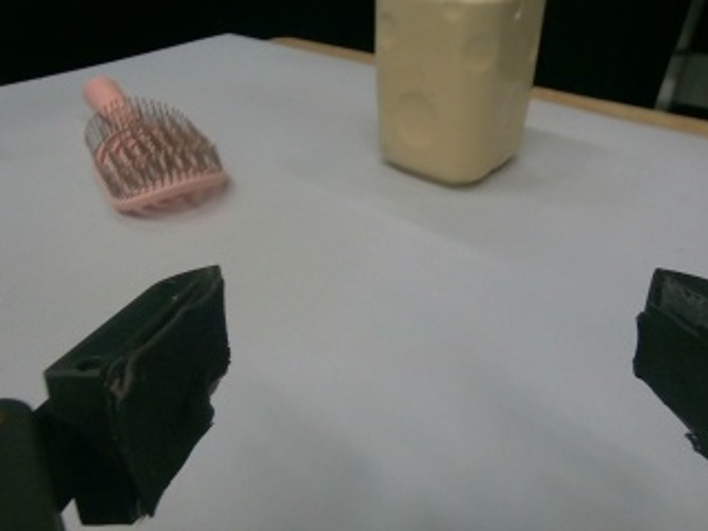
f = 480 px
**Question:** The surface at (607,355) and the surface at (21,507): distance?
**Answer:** about 19.9 cm

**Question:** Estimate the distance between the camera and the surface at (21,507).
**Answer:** about 4.9 cm

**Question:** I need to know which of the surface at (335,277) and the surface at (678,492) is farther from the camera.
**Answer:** the surface at (335,277)

